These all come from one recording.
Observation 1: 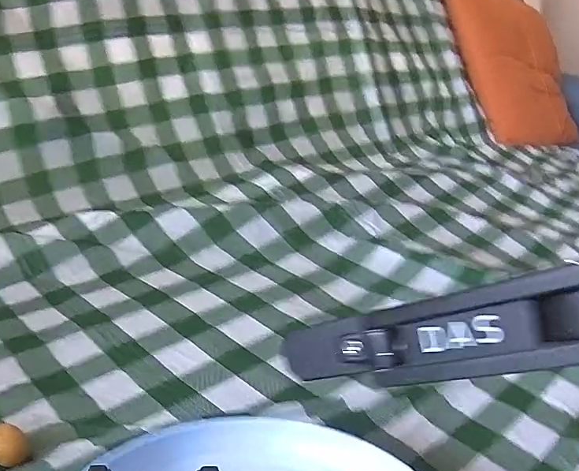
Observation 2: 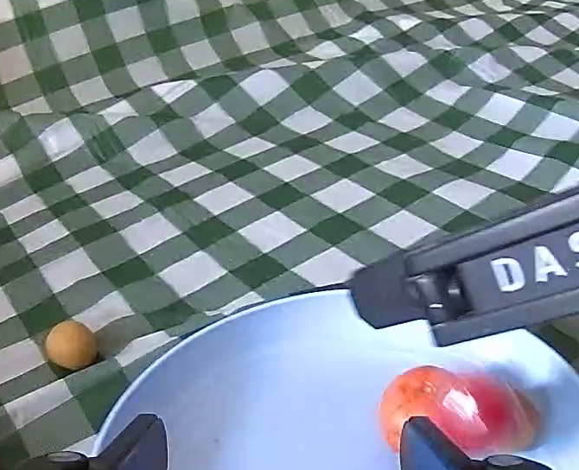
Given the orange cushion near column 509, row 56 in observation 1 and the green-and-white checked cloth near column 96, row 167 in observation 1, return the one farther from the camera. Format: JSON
{"answer": "orange cushion"}
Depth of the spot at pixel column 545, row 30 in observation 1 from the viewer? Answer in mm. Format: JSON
{"answer_mm": 1394}
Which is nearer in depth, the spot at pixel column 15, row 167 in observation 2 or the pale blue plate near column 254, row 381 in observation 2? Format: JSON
{"answer": "pale blue plate near column 254, row 381 in observation 2"}
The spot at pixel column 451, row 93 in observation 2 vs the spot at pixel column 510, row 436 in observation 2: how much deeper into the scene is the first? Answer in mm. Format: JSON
{"answer_mm": 342}
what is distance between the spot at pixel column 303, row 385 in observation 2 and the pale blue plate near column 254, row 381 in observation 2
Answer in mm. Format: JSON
{"answer_mm": 23}
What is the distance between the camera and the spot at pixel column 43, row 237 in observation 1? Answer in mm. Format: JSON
{"answer_mm": 539}
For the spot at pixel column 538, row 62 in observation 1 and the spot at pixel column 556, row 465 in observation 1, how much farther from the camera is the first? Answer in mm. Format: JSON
{"answer_mm": 980}
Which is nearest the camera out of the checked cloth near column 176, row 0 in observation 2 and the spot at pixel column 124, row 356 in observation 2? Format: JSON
{"answer": "spot at pixel column 124, row 356 in observation 2"}
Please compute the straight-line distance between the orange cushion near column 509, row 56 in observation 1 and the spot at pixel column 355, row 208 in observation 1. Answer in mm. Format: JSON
{"answer_mm": 797}
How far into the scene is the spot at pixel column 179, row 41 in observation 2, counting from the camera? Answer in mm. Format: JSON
{"answer_mm": 631}
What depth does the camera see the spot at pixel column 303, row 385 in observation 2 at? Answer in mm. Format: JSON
{"answer_mm": 286}
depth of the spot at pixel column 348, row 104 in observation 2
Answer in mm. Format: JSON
{"answer_mm": 560}
